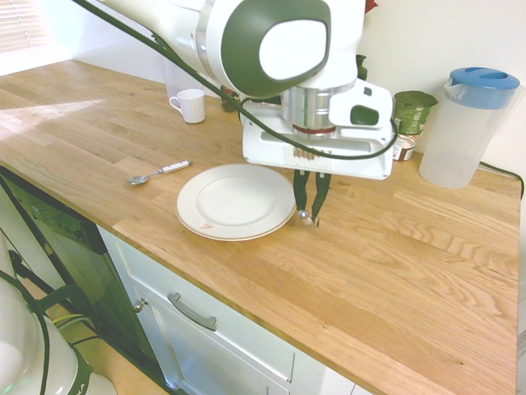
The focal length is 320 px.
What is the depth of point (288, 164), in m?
0.438
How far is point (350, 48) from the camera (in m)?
0.324
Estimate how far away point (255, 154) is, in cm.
44.6
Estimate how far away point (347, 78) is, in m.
0.340
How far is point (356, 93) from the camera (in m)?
0.359
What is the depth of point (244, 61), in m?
0.260
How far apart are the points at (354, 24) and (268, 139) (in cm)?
16.9
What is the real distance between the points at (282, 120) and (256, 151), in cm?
6.1
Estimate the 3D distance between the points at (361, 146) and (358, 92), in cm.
6.5
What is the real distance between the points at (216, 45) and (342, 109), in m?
0.152
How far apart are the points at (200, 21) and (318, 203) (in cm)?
28.4
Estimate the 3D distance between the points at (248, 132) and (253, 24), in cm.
18.6
